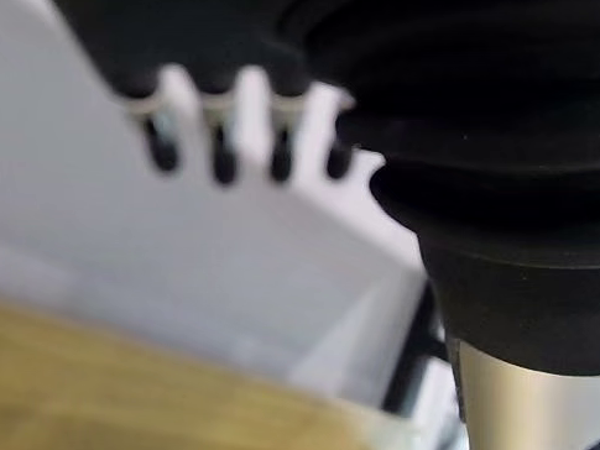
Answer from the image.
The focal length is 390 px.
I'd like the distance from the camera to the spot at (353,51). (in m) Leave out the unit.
0.070
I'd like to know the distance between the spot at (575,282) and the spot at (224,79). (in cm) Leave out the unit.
9.6
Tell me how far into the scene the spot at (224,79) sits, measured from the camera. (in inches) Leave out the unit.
4.3
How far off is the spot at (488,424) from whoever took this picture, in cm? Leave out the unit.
11.0
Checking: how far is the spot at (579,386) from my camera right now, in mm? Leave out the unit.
91
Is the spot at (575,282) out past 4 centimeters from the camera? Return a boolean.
true
